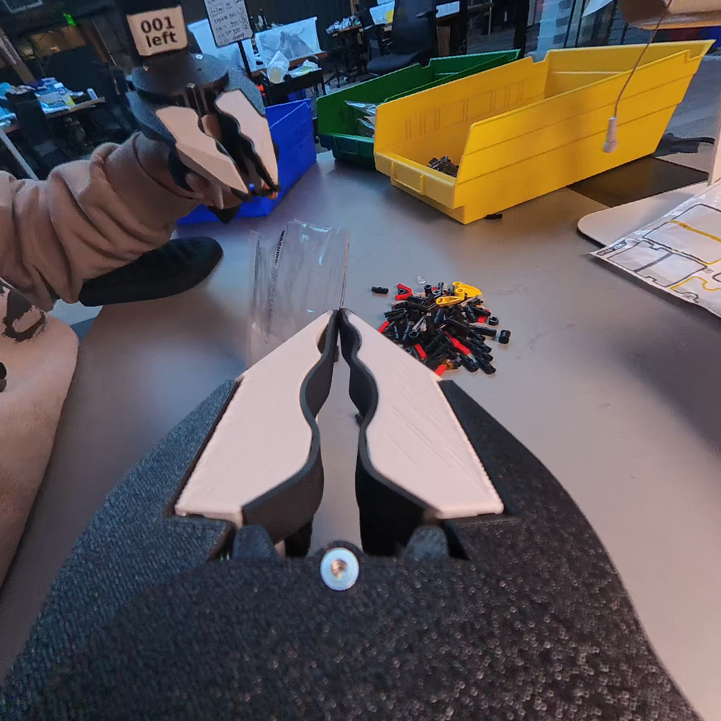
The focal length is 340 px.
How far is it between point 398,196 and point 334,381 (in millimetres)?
343

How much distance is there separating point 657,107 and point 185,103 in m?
0.480

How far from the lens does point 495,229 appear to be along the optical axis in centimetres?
37.1

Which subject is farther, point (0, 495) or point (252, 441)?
point (0, 495)

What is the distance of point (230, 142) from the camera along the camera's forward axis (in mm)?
264

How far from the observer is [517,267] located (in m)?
0.318

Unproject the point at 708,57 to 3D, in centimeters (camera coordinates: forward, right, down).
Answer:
(311.8, 309.2, -271.3)

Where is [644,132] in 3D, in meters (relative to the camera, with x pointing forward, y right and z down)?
(0.395, 0.320, -0.260)

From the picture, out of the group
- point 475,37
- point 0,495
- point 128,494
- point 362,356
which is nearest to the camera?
point 128,494

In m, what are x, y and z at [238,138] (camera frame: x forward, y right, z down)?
(0.236, -0.088, -0.160)

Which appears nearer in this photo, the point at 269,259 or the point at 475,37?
the point at 269,259

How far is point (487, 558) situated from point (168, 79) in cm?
35.0

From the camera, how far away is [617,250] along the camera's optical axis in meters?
0.300

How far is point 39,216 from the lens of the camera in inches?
13.70

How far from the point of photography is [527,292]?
0.292m

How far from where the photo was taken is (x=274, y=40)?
222.6 centimetres

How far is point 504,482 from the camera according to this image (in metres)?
0.071

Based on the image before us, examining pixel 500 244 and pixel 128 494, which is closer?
pixel 128 494

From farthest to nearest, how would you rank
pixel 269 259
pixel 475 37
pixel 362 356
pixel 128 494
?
pixel 475 37, pixel 269 259, pixel 362 356, pixel 128 494

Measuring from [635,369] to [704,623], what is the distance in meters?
0.131

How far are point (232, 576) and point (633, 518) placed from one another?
0.190m

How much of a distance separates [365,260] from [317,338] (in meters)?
0.280

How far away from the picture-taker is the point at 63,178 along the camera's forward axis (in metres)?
0.350
